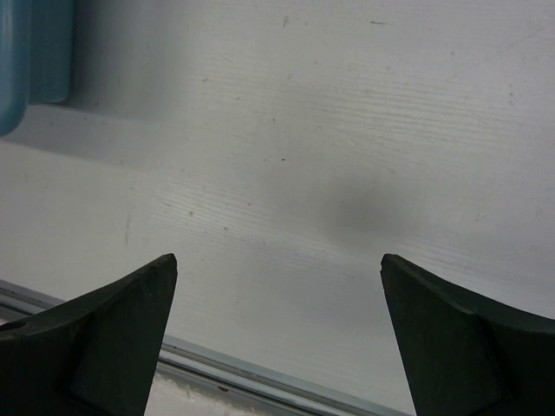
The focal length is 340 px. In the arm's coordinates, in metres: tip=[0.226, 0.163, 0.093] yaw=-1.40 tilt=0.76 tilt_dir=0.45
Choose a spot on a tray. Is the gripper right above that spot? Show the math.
Tray: pixel (17, 69)
Where the gripper would land: (315, 224)
Error right in the image: about -0.153 m
Error up in the image: about 0.098 m
Image right, in the arm's axes = (cos(yaw), sin(yaw)) = (cos(-1.40), sin(-1.40)) = (0.170, -0.985)
Image up, in the arm's axes = (-sin(yaw), cos(yaw)) = (0.985, 0.170)
Move = error right * image right + error up * image up = -0.153 * (0.170, -0.985) + 0.098 * (0.985, 0.170) = (0.071, 0.167) m
Target = tip + move = (0.226, 0.163) + (0.071, 0.167) = (0.297, 0.330) m
Distance to move = sqrt(0.071^2 + 0.167^2) = 0.181 m
Lined up (within 0.02 m)? 0.181 >= 0.02, so no
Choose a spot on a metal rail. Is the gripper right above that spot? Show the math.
Metal rail: pixel (260, 381)
Where the gripper would land: (315, 224)
Error right in the image: about -0.047 m
Error up in the image: about -0.135 m
Image right, in the arm's axes = (cos(yaw), sin(yaw)) = (cos(-1.40), sin(-1.40)) = (0.170, -0.985)
Image up, in the arm's axes = (-sin(yaw), cos(yaw)) = (0.985, 0.170)
Move = error right * image right + error up * image up = -0.047 * (0.170, -0.985) + (-0.135) * (0.985, 0.170) = (-0.141, 0.023) m
Target = tip + move = (0.226, 0.163) + (-0.141, 0.023) = (0.085, 0.186) m
Distance to move = sqrt((-0.141)^2 + 0.023^2) = 0.143 m
Lined up (within 0.02 m)? 0.143 >= 0.02, so no
